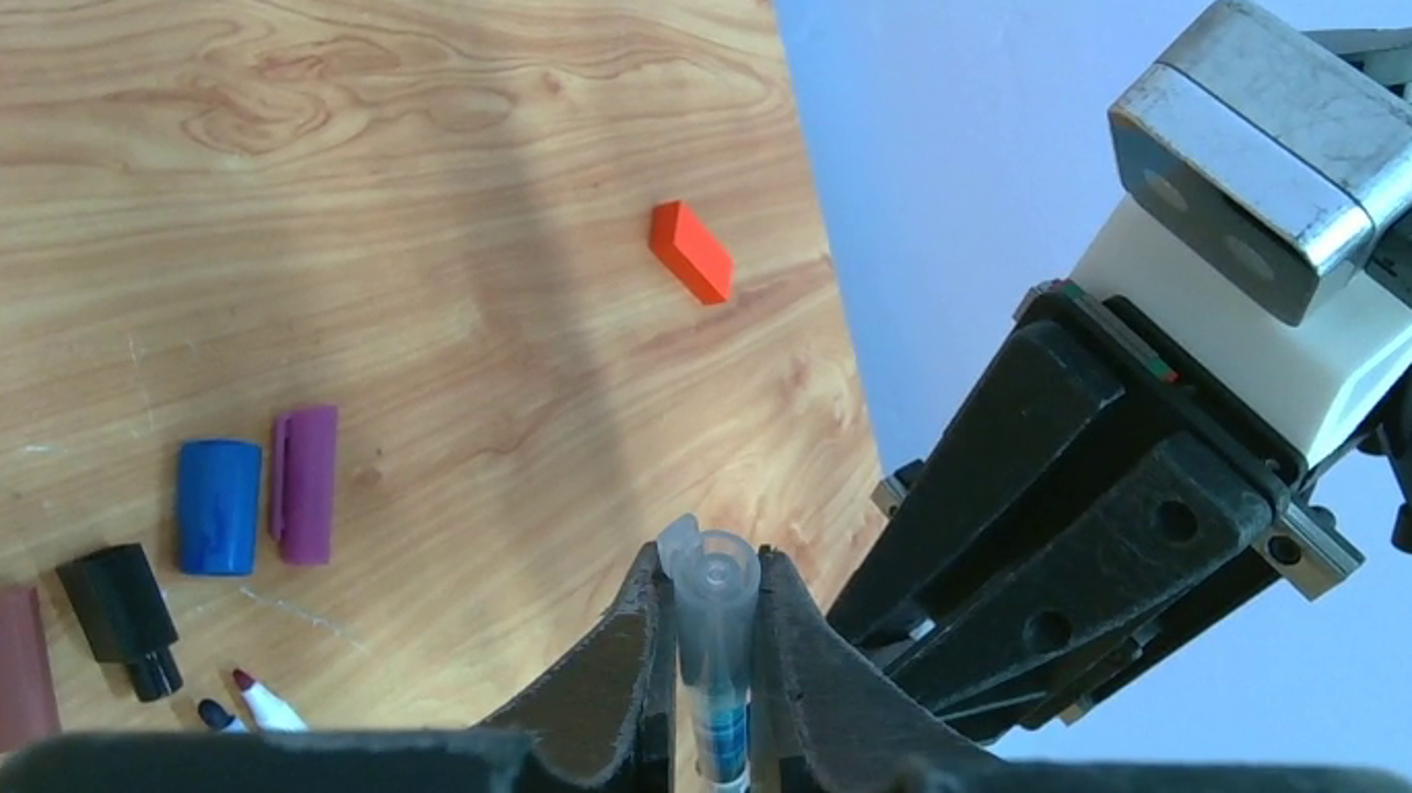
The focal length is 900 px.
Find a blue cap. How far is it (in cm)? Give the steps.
Pixel: (219, 464)
Endpoints: (219, 439), (219, 575)
Span in the image = 575 - 439 = 136 px
Real span ≈ 3.1 cm
Depth = focal length × real span / span in the image = 900 × 3.1 / 136 = 20.5 cm
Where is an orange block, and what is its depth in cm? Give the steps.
Pixel: (691, 254)
Endpoints: (653, 211), (728, 293)
Span in the image = √((728 - 653)² + (293 - 211)²) = 111 px
Real span ≈ 5.3 cm
Depth = focal length × real span / span in the image = 900 × 5.3 / 111 = 43.0 cm
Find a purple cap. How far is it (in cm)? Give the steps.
Pixel: (304, 464)
Endpoints: (299, 563), (306, 408)
Span in the image = √((306 - 299)² + (563 - 408)²) = 155 px
Real span ≈ 3.9 cm
Depth = focal length × real span / span in the image = 900 × 3.9 / 155 = 22.6 cm
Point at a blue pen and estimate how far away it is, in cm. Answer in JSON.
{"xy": [710, 559], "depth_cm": 12.5}
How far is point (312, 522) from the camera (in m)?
0.23
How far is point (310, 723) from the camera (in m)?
0.23
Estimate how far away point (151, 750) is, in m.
0.03
